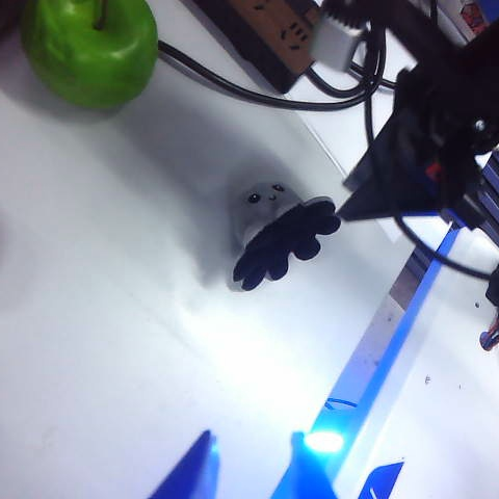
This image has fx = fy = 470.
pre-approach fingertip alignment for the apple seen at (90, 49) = Left 0.12 meters, then up 0.05 meters.
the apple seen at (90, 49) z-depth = 0.28 meters.
